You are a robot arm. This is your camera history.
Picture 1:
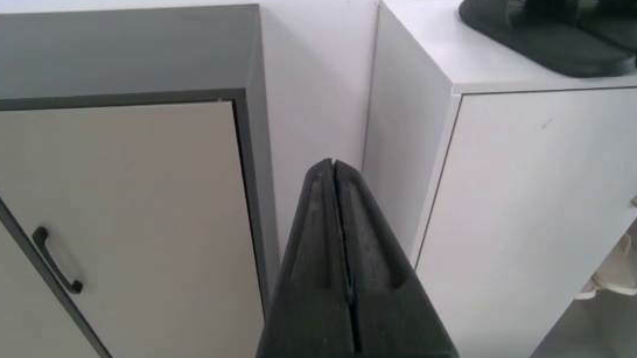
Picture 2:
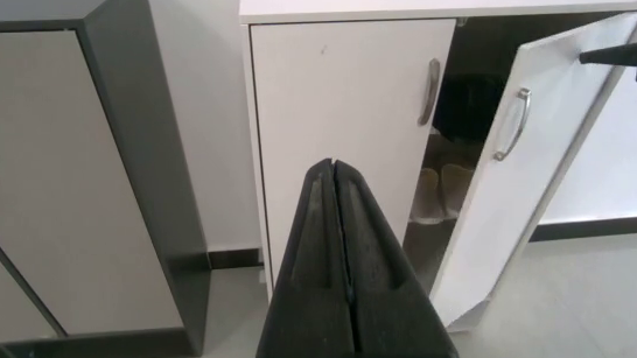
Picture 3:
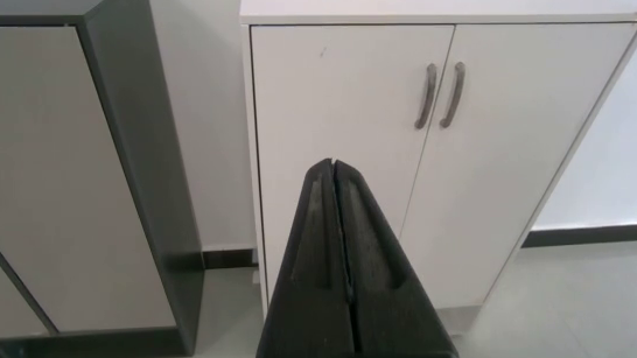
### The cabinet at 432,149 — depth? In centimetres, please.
54.3 cm.

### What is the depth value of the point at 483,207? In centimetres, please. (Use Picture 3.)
62.7 cm.

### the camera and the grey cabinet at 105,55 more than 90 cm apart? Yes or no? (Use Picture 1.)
No.

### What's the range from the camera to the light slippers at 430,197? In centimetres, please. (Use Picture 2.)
73.0 cm.

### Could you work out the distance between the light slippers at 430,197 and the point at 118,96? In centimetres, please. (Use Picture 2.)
55.3 cm.

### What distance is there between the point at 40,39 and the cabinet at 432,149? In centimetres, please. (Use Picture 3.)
49.5 cm.

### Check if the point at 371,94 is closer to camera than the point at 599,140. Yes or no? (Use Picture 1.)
No.

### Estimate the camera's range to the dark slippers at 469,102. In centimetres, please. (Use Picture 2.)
62.0 cm.

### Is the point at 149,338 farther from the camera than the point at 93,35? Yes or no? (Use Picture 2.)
Yes.

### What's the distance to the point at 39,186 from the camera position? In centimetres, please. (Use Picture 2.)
49.7 cm.

